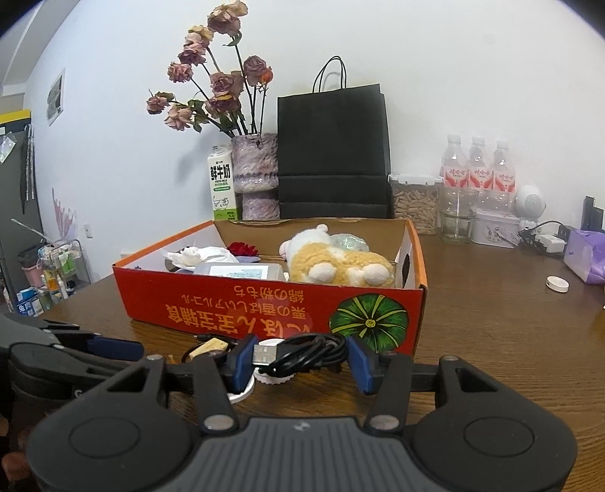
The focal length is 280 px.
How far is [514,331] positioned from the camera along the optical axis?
0.749ft

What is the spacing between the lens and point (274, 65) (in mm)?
633

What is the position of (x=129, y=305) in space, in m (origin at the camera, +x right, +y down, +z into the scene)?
(-0.212, 0.039, 0.295)

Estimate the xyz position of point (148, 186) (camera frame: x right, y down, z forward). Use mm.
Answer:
(-632, -357, 986)

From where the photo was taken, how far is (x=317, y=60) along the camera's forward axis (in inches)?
23.24

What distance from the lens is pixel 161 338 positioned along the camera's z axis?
0.271 meters

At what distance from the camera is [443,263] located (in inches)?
16.15

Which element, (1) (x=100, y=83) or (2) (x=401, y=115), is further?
(1) (x=100, y=83)

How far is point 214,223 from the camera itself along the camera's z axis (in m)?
0.478

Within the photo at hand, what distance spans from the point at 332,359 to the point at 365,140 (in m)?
0.526

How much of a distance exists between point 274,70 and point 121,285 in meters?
0.698

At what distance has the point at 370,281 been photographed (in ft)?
0.855

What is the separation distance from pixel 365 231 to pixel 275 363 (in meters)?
0.316

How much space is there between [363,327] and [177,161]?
37.62 inches

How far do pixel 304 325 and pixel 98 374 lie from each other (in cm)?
15.6

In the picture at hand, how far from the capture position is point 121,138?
3.132ft

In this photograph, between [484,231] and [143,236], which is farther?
[143,236]

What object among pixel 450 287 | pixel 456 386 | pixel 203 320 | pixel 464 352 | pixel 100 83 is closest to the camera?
pixel 456 386

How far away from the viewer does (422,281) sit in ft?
0.628

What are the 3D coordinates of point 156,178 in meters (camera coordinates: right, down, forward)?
(-0.577, -0.373, 0.954)

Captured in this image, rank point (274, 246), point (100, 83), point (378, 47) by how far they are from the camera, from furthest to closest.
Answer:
point (100, 83) > point (378, 47) > point (274, 246)

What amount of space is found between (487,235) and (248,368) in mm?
562

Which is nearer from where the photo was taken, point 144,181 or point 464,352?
point 464,352
